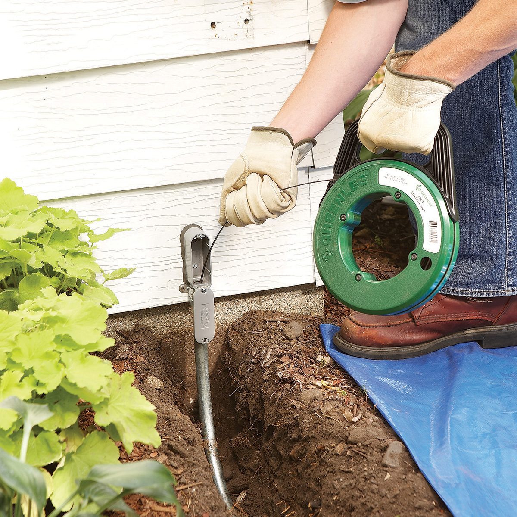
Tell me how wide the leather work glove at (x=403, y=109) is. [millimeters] About 117 mm.
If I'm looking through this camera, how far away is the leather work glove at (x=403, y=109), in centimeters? It's 108.9 cm away.
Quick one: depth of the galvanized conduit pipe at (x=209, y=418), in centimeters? Roughly 130.2 cm from the viewpoint.
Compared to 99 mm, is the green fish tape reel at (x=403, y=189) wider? Yes.
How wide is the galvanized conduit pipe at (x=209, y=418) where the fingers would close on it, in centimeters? Probably around 2.3 cm.
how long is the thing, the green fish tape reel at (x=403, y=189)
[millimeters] I'd put the green fish tape reel at (x=403, y=189) at 320 mm.
